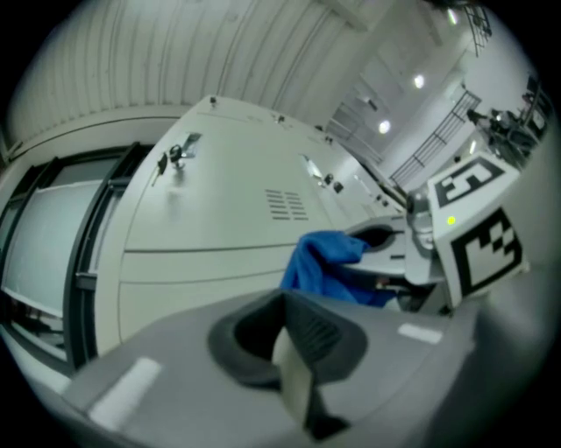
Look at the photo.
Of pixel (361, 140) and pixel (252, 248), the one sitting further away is pixel (361, 140).
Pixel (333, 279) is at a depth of 12.2 centimeters.
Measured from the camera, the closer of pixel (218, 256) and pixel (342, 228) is pixel (218, 256).
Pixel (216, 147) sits 22.8 centimeters from the camera.
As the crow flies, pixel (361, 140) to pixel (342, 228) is 576.2 centimeters.
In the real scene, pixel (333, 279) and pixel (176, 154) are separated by 25.2 centimeters, point to point.
